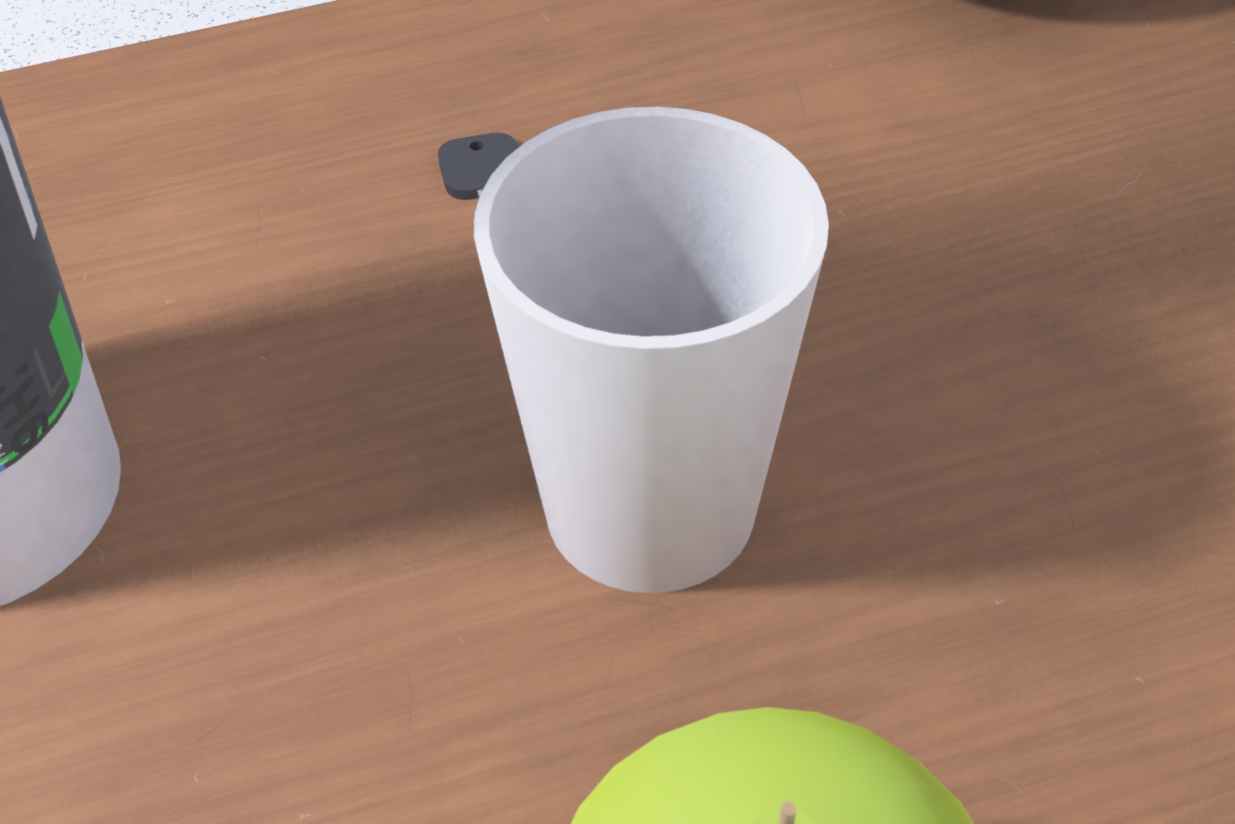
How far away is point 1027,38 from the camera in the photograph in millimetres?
553

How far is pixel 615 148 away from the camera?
1.282 ft

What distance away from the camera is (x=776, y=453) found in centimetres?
44.5

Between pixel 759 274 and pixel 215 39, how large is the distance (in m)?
0.237

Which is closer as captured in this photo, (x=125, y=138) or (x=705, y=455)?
(x=705, y=455)

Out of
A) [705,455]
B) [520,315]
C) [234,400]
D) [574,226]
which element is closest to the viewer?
[520,315]

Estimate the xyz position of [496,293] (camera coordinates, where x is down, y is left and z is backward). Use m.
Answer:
(-0.023, 0.024, -0.356)

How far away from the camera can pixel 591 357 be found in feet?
1.139

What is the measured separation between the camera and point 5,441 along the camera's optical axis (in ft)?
1.274

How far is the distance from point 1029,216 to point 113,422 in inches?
9.82

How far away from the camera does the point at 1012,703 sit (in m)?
0.397

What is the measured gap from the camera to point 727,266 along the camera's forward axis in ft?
1.330

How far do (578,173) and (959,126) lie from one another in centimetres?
17.5

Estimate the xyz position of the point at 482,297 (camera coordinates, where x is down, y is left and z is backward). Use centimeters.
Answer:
(-3.0, 3.6, -48.2)

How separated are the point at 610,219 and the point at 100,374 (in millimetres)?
148

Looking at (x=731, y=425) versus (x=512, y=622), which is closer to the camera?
(x=731, y=425)

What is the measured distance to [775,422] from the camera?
0.389 m
